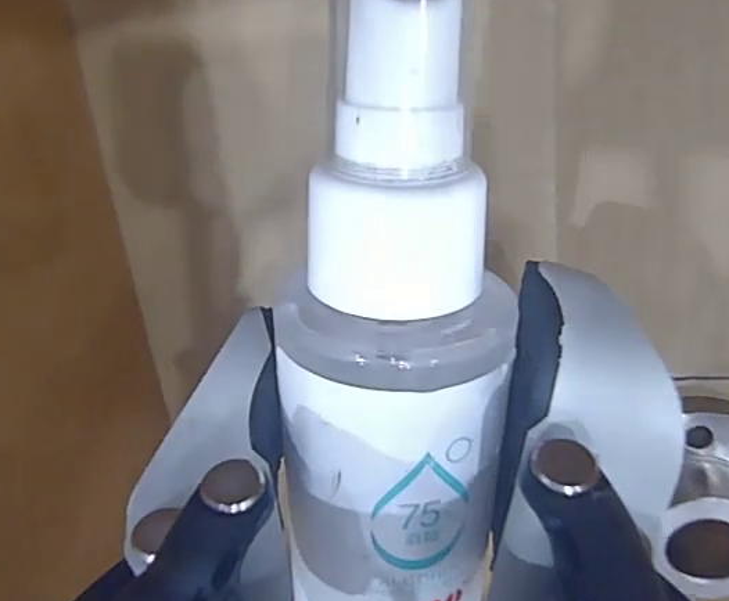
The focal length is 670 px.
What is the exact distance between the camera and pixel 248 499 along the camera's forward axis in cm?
8.6

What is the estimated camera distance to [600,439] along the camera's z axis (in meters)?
0.10

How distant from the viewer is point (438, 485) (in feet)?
0.35

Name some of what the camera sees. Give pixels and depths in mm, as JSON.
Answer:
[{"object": "small spray bottle", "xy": [390, 519], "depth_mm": 108}]

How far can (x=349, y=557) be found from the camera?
11.4 centimetres

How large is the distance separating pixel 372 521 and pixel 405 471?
0.53 inches

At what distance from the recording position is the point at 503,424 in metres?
0.11

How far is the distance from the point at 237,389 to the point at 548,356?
5.0 centimetres

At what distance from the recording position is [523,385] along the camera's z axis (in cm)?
10.7

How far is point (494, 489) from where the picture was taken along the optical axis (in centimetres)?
11.4

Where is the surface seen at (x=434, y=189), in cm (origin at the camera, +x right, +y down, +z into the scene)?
(0.9, -1.6, 9.8)

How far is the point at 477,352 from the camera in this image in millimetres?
103

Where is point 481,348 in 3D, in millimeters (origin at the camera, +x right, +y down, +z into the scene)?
(17, 8, 104)

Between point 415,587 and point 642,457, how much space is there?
0.153 ft
